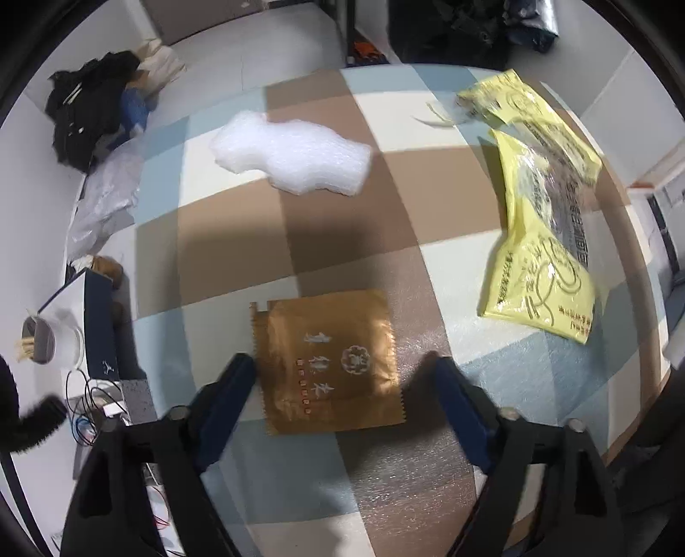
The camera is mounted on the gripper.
the depth at the checkered tablecloth at pixel column 240, row 240 in m?
0.127 m
What's the camera's distance to point column 467, row 487 in m?
0.099 m
